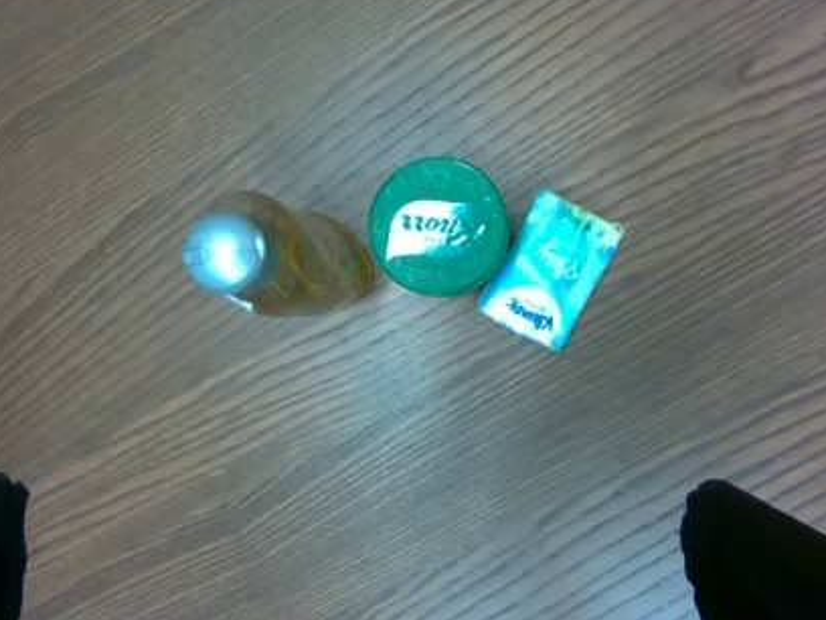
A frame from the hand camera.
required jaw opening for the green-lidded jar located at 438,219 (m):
0.064
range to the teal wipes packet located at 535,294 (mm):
352
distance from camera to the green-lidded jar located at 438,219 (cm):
29.9
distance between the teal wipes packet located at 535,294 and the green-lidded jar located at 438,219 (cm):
8.6
